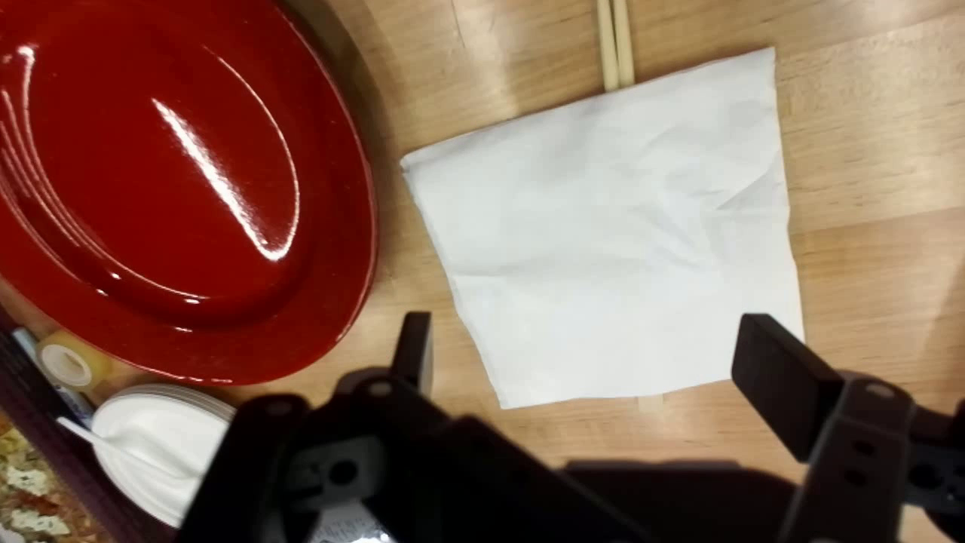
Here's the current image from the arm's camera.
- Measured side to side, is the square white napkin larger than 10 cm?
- yes
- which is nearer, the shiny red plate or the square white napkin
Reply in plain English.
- It's the square white napkin.
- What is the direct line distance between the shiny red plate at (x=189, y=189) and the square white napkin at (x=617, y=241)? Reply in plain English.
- Roughly 23.9 cm in a straight line.
